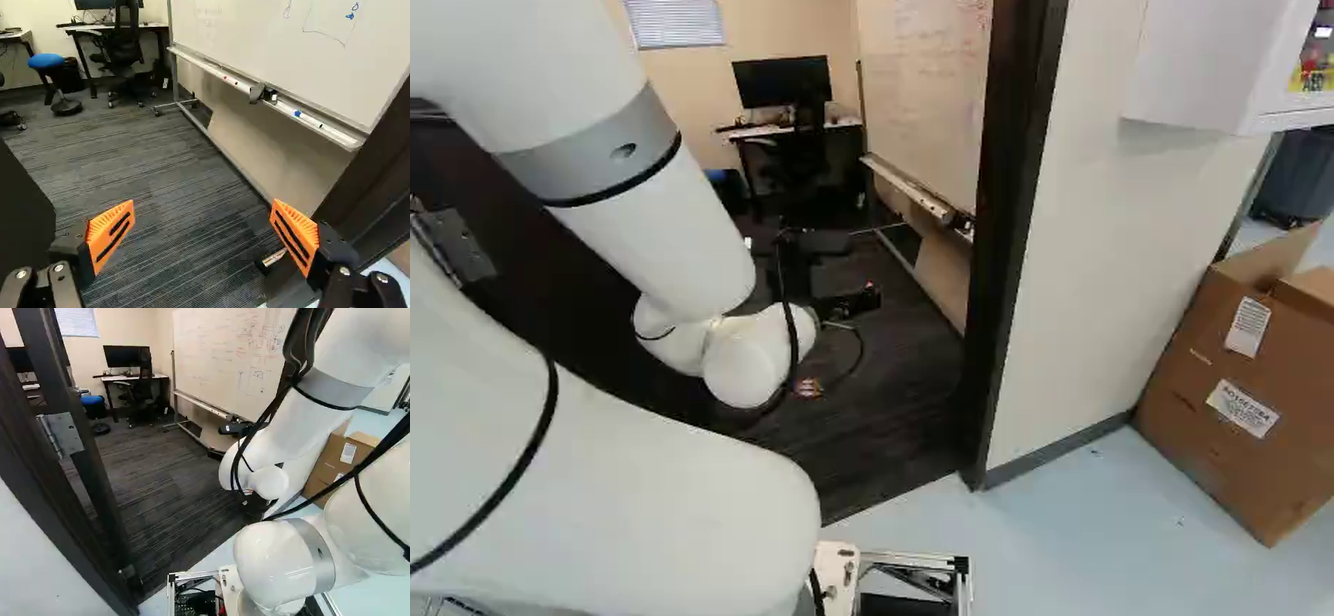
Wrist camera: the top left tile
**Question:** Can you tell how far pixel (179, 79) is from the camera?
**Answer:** 2724 millimetres.

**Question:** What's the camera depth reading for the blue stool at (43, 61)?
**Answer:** 1742 millimetres.

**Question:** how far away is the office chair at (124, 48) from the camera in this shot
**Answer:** 2064 millimetres.

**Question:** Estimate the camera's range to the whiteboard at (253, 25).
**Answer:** 872 millimetres.

